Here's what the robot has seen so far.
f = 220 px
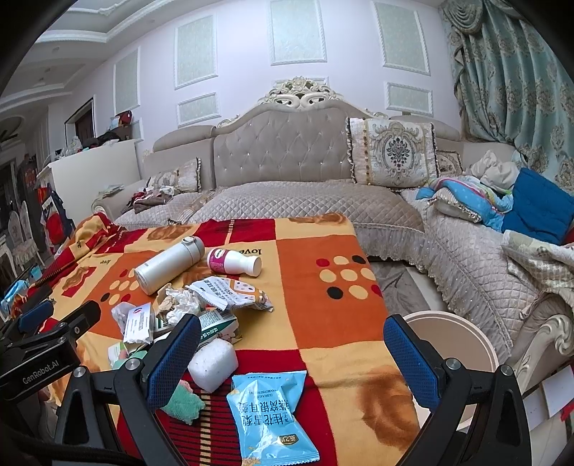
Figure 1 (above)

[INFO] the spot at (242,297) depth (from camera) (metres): 0.313
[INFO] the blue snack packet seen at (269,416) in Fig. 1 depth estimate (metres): 0.178
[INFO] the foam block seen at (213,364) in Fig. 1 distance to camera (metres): 0.216
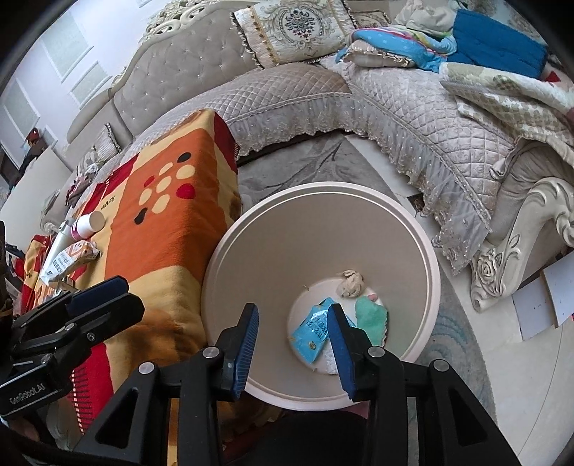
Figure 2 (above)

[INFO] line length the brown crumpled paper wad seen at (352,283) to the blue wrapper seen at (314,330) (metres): 0.116
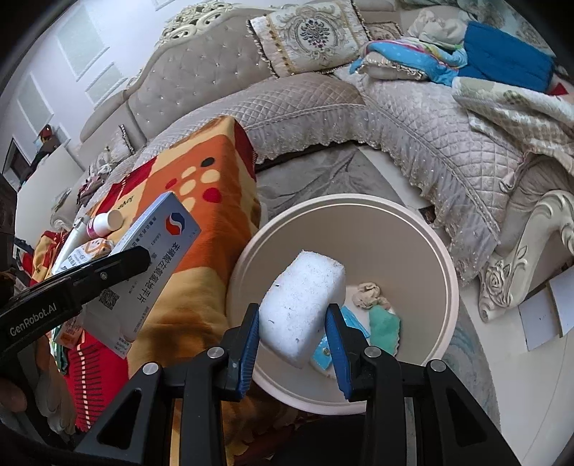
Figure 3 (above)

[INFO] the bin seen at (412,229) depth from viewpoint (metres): 0.243
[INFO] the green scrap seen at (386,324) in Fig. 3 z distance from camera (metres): 0.370
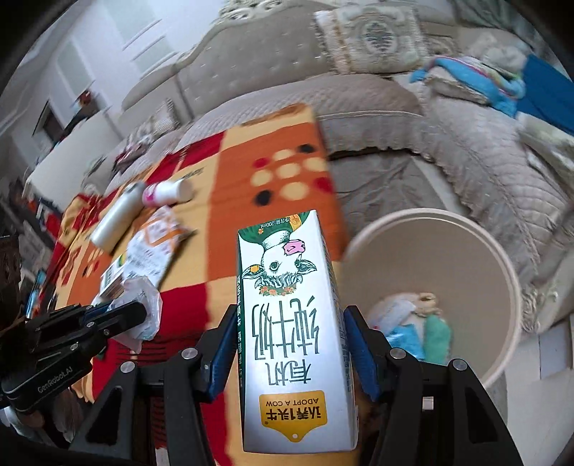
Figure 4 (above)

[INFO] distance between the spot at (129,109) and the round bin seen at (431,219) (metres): 2.381
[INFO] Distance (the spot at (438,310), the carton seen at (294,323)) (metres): 0.443
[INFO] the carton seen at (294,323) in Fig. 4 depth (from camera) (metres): 0.086
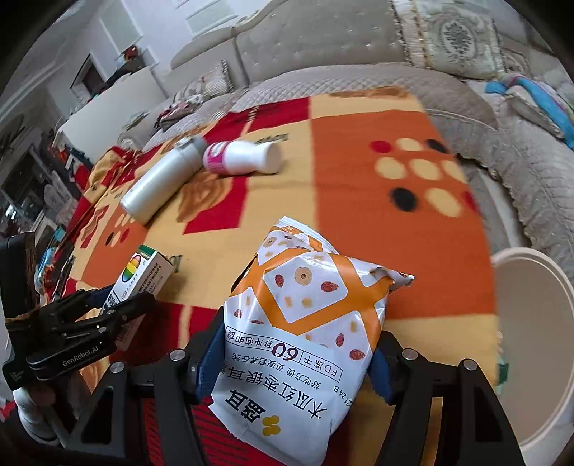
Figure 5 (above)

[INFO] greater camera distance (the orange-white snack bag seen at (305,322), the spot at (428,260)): spot at (428,260)
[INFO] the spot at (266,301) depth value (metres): 0.093
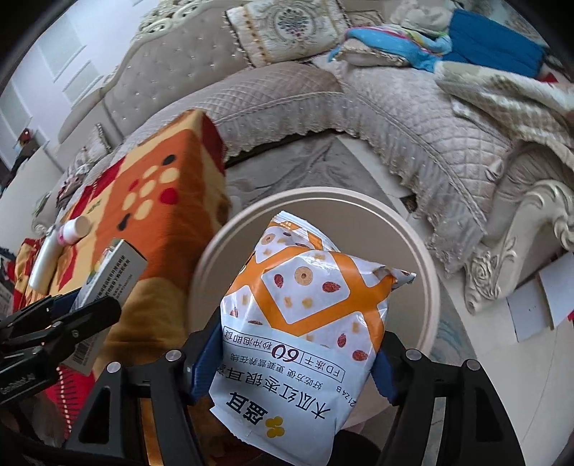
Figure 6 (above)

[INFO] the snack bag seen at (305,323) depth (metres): 0.088
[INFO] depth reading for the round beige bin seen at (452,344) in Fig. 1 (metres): 0.363
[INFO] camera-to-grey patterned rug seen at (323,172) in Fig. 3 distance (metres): 0.993
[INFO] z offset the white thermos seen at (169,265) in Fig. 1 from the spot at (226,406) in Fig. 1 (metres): 0.207
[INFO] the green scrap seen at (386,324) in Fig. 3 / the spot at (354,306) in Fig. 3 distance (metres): 0.088
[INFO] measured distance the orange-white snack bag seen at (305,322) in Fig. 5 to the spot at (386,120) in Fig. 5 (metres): 0.327
